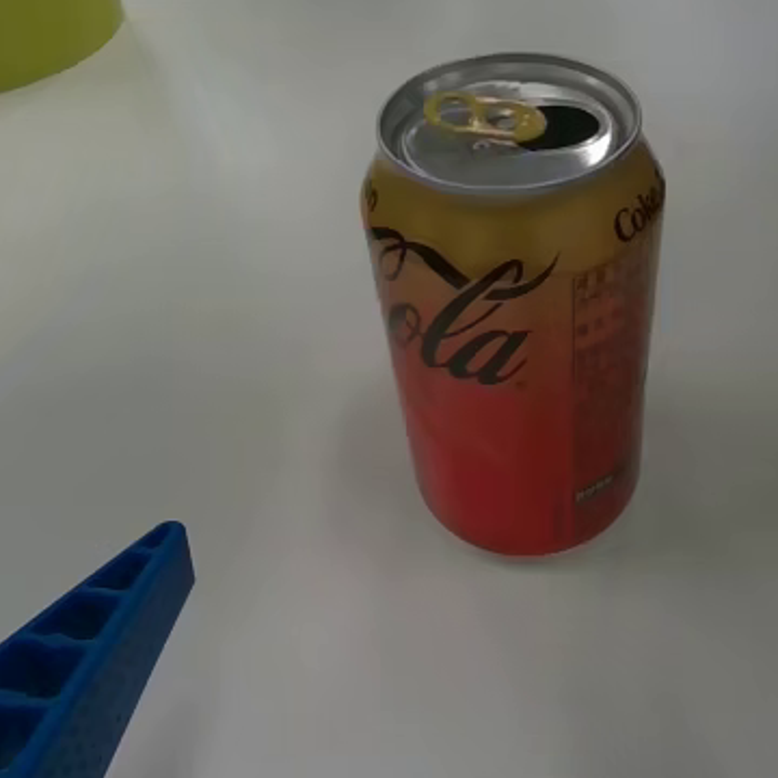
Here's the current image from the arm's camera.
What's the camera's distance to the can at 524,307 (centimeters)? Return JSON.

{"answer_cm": 16.9}

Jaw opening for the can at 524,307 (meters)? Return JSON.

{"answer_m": 0.061}

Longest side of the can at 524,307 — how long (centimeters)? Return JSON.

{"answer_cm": 13.0}

